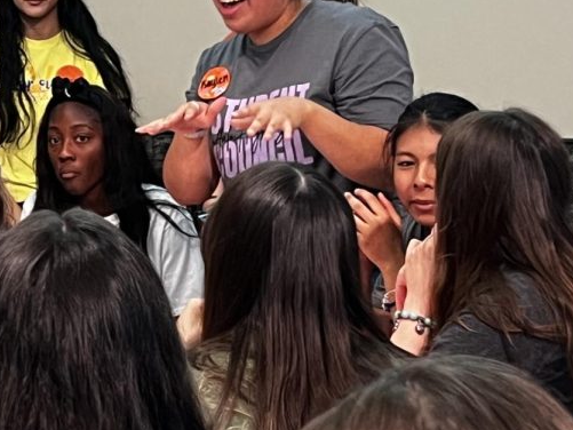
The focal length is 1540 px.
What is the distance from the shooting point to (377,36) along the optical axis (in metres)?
3.38

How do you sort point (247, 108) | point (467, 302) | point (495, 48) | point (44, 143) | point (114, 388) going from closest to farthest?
point (114, 388) → point (467, 302) → point (247, 108) → point (44, 143) → point (495, 48)

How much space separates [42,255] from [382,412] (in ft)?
2.05

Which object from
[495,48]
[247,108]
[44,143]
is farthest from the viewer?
[495,48]

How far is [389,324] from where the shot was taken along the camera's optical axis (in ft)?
10.6

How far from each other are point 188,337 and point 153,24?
305 centimetres

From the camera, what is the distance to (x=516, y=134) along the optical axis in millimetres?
2434

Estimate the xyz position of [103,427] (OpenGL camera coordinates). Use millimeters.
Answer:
(-166, -193, -1396)

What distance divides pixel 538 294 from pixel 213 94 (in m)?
1.31

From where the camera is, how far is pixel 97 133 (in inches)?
152

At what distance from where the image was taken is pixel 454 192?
2458 millimetres

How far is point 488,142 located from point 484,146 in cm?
1

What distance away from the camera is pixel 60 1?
479 cm

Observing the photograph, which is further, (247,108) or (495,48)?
(495,48)

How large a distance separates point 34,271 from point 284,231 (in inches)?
28.1

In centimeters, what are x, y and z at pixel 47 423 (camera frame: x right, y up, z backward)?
(-22, -19, -140)

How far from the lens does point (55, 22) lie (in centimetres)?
479

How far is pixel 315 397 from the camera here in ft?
6.78

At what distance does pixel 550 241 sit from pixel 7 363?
3.98 ft

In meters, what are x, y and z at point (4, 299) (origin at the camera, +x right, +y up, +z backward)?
(-0.27, -0.08, -1.44)

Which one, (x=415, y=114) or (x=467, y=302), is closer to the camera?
(x=467, y=302)

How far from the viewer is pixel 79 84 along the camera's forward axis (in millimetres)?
3981
